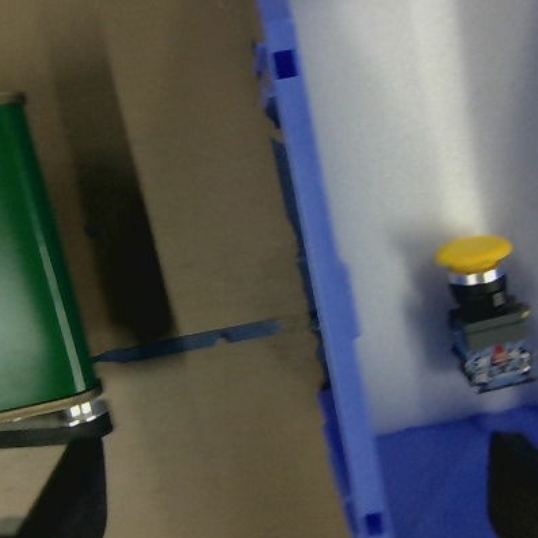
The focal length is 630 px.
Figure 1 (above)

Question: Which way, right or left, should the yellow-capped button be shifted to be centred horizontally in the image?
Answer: left

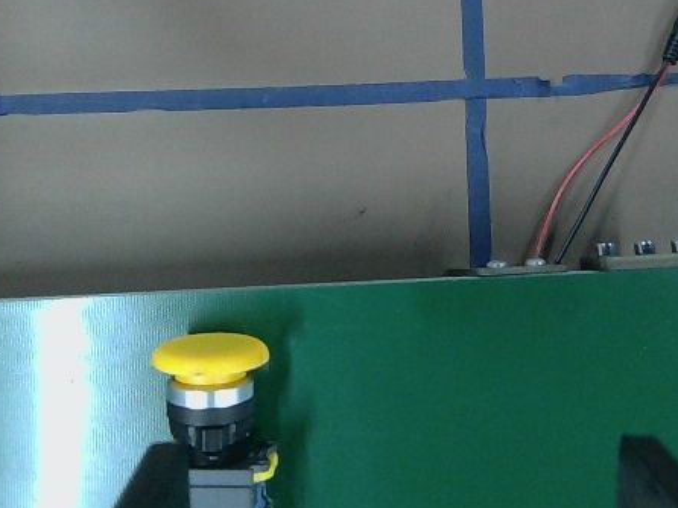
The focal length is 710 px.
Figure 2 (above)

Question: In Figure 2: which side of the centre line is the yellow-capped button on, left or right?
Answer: left

